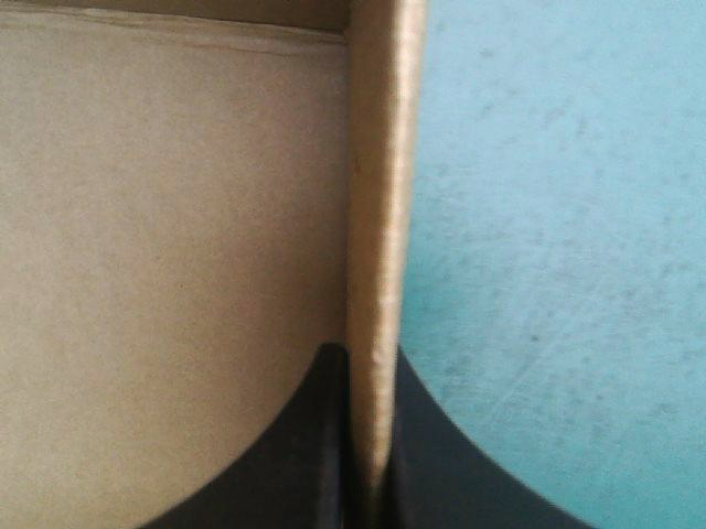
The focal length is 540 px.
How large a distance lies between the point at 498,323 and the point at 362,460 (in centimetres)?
10.1

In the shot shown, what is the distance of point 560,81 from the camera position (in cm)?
17.3

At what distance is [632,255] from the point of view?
180mm

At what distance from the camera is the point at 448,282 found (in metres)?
0.18

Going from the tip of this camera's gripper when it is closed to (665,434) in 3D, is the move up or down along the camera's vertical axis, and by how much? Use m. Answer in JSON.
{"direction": "down", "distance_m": 0.035}

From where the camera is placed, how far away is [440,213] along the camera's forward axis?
0.581 ft

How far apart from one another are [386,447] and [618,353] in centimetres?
13.4

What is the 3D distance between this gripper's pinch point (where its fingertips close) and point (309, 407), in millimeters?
34

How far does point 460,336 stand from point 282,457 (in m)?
0.12

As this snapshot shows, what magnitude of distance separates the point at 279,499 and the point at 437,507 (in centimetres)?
1.8

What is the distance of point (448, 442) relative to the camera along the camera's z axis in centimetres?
8.0

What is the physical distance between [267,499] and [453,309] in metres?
0.12

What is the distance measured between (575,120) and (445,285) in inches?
2.63

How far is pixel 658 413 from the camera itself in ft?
0.61

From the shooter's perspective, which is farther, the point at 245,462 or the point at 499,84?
the point at 499,84

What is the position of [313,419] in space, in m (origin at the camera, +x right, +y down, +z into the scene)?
(-0.006, 0.028, 0.086)

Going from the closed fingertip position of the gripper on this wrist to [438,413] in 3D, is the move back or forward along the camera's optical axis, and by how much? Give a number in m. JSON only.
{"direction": "back", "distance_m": 0.033}

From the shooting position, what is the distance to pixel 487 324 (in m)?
0.18

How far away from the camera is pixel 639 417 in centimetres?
18.7

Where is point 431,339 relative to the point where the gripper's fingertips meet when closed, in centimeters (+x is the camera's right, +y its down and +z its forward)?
(2.5, 0.2, 6.0)

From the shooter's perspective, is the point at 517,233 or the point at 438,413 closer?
the point at 438,413

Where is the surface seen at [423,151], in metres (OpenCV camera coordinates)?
(0.023, -0.028, 0.174)

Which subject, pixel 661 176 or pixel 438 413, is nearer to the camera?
pixel 438 413

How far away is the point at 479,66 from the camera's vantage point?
17.2 cm

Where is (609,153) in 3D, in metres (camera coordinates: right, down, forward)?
(0.082, -0.027, 0.176)
